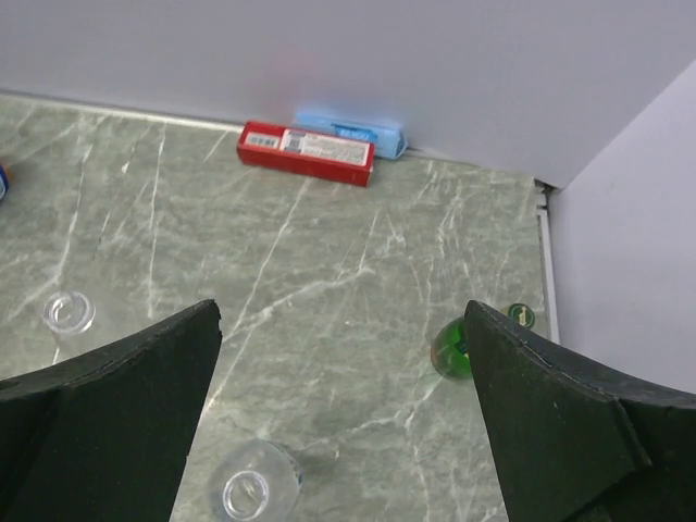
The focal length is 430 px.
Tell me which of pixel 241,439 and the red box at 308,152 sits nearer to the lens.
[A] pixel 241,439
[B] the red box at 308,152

A

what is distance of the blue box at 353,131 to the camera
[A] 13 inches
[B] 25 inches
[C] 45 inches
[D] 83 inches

B

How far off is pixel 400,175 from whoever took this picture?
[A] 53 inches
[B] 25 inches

B

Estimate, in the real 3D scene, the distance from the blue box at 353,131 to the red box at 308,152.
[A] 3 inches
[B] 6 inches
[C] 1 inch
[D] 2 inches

A

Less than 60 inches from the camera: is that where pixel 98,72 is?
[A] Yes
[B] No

A

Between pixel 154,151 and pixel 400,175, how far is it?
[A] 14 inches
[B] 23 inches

A

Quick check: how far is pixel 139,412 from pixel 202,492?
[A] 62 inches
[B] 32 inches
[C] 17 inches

C

